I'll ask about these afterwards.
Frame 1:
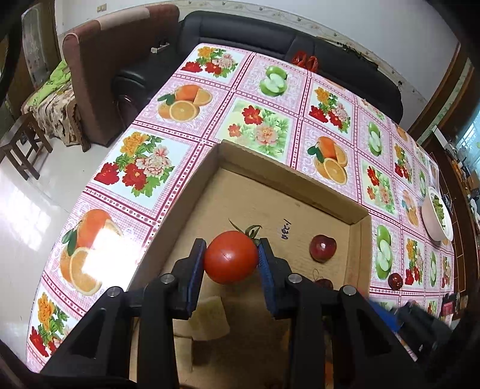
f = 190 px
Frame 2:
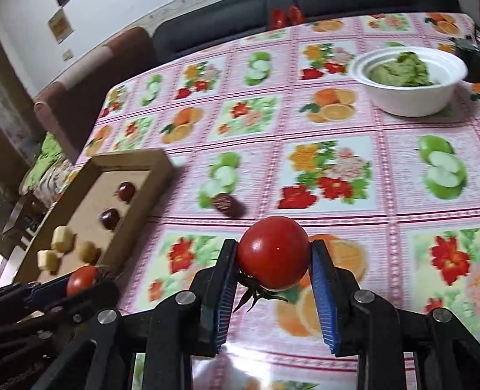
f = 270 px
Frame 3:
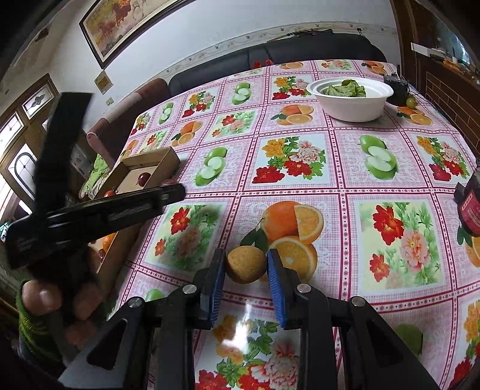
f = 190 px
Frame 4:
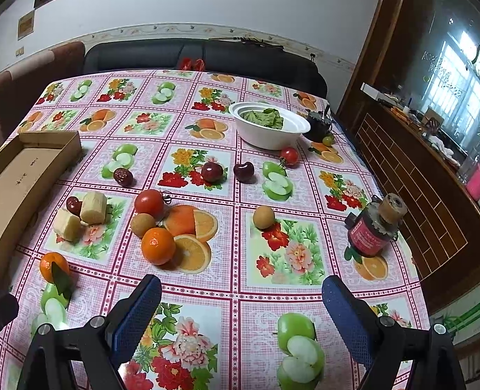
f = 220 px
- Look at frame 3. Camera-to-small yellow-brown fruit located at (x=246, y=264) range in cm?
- It's 11.2 centimetres away.
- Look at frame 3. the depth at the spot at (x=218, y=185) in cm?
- Looks like 25.2 centimetres.
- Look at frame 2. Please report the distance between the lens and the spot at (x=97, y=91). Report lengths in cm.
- Depth: 133.4 centimetres.
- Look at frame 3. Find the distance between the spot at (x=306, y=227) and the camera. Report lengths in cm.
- I'd say 17.2 centimetres.
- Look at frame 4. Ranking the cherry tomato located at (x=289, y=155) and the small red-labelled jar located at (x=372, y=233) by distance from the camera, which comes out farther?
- I'd go with the cherry tomato.
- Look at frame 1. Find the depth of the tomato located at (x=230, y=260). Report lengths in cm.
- The tomato located at (x=230, y=260) sits about 9.9 centimetres away.
